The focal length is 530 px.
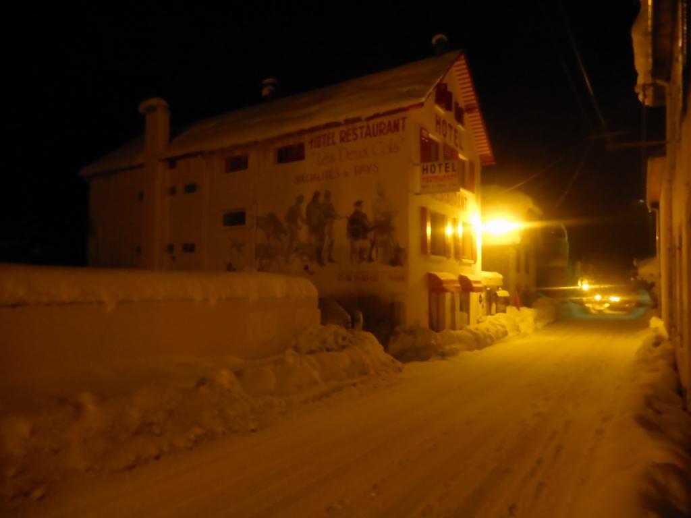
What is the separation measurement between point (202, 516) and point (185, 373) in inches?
151

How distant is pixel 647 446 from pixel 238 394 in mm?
4813

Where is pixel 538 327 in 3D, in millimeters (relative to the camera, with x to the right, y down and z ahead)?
(9210, 3263, 25422)

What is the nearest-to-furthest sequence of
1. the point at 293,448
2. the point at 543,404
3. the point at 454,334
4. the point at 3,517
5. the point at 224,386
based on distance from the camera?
1. the point at 3,517
2. the point at 293,448
3. the point at 224,386
4. the point at 543,404
5. the point at 454,334

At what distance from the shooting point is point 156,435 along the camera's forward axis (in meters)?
5.86

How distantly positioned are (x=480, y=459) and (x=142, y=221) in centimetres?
1959

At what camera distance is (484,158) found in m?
23.7

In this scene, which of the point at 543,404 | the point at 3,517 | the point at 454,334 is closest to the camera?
the point at 3,517

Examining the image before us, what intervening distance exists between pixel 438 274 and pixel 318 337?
22.9 ft

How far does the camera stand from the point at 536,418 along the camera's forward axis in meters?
7.48

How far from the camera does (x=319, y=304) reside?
1550 centimetres

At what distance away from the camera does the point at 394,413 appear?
25.3 feet

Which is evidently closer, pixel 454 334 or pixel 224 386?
pixel 224 386

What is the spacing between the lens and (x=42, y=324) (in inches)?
251

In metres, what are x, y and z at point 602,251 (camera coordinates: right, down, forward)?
(30.51, -0.84, 63.25)

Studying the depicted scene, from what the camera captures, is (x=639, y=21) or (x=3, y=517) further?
(x=639, y=21)

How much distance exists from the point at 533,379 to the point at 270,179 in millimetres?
11639

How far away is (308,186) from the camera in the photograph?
1798 cm

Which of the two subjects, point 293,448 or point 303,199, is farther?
point 303,199

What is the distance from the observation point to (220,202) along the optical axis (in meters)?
20.1

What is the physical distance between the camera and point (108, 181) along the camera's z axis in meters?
24.1

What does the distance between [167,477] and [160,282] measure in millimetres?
3625

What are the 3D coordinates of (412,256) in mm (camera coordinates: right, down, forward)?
(2027, -71, 16109)
